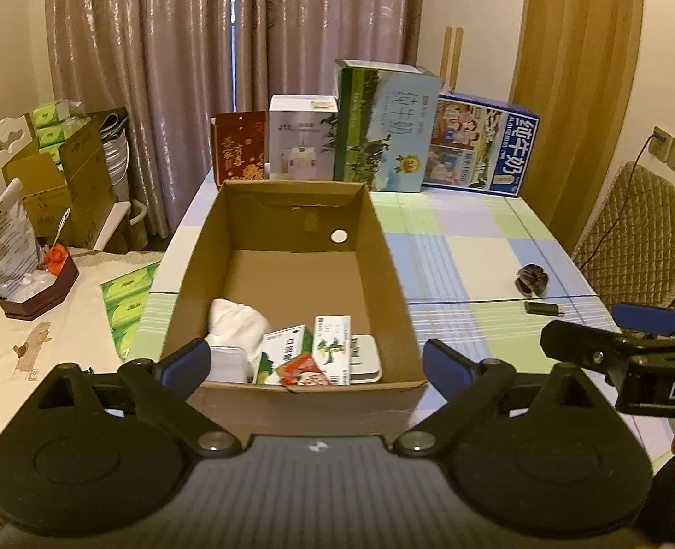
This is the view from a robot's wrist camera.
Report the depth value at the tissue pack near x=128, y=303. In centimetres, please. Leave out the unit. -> 66.8
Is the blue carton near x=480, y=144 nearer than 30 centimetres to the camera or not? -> no
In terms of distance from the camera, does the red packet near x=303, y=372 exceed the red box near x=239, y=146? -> no
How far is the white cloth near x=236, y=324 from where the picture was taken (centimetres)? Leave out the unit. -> 37.9
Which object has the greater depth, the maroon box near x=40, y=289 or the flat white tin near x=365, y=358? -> maroon box
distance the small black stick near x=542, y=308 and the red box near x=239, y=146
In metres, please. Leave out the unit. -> 0.643
